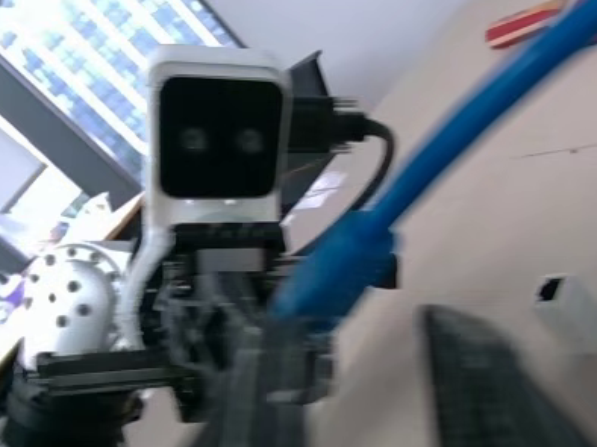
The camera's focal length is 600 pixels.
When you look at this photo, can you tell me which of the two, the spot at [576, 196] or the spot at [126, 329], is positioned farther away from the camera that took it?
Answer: the spot at [576, 196]
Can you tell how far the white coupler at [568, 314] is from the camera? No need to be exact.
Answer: 248 mm
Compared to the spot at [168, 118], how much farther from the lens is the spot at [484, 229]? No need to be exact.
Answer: 173 mm
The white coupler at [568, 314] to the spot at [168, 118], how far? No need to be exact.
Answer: 180 mm
